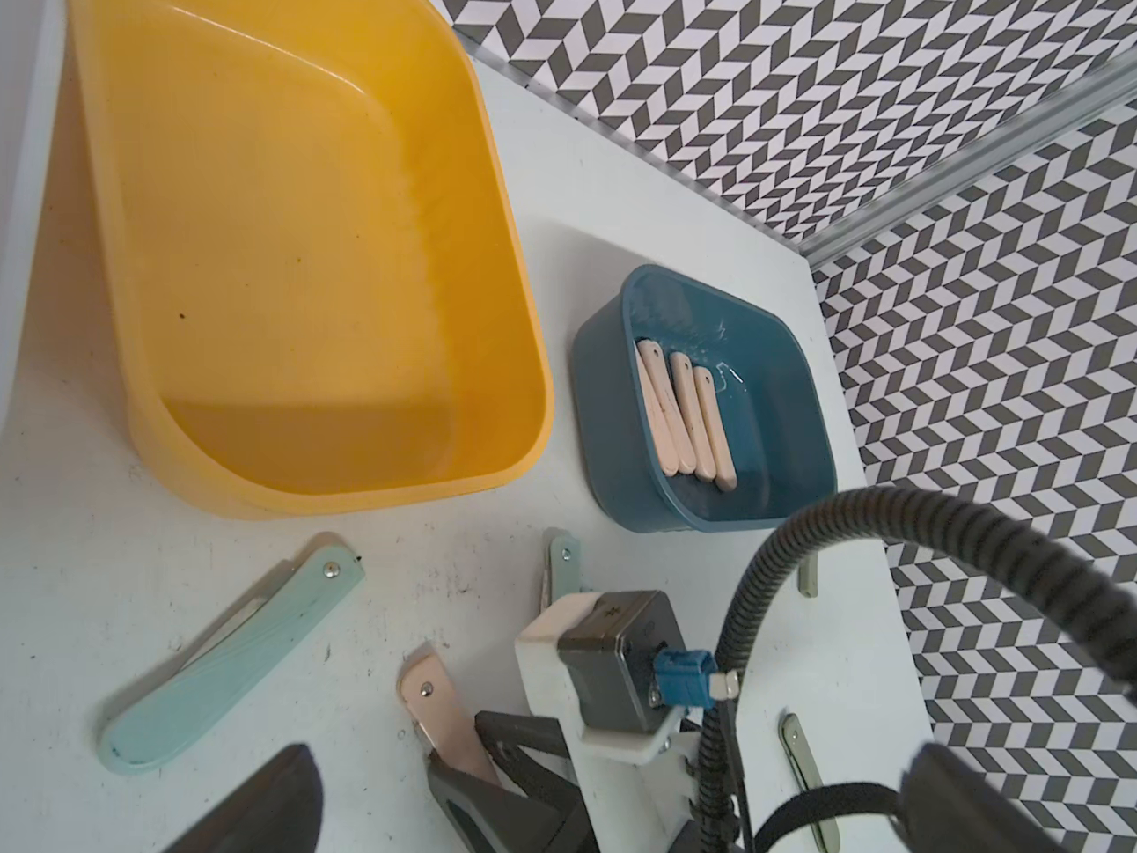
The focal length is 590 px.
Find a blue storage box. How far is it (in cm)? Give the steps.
Location: (669, 308)
Endpoints: (675, 273), (721, 530)
Apparent size = √((721 − 675)² + (530 − 273)²) = 261 px
True size ≈ 19.7 cm
Distance from the camera = focal length × true size / apparent size = 590 × 19.7 / 261 = 44.5 cm
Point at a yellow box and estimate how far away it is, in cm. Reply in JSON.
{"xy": [334, 363], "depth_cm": 28.3}
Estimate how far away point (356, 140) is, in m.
0.325
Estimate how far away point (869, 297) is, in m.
0.789
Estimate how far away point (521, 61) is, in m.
0.474
